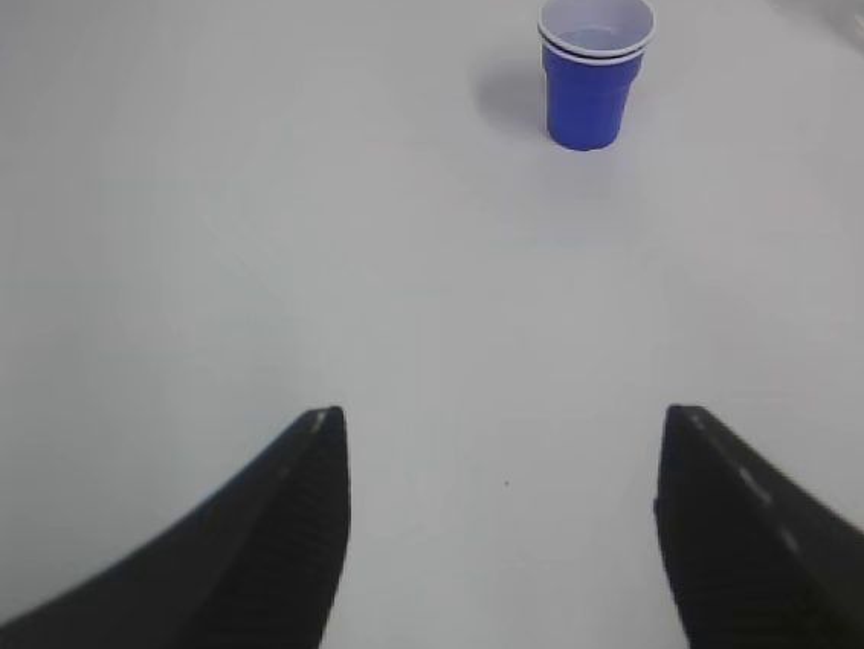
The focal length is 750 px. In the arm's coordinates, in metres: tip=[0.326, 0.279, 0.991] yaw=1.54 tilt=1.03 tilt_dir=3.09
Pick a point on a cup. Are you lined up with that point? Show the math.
Cup: at (594, 67)
Going straight down, the gripper lands: below the image
Offset right in the image ≈ 0.061 m
Offset up in the image ≈ 0.311 m
Image right, in the arm's axes = (cos(yaw), sin(yaw)) = (cos(1.54), sin(1.54)) = (0.031, 1.000)
Image up, in the arm's axes = (-sin(yaw), cos(yaw)) = (-1.000, 0.031)
Move = offset right × image right + offset up × image up = 0.061 × (0.031, 1.000) + 0.311 × (-1.000, 0.031) = (-0.309, 0.071) m
Target = tip + move = (0.326, 0.279) + (-0.309, 0.071) = (0.017, 0.350) m
Distance to move = √((-0.309)² + 0.071²) = 0.317 m
Lined up (within 0.02 m)? 0.317 ≥ 0.02, so no
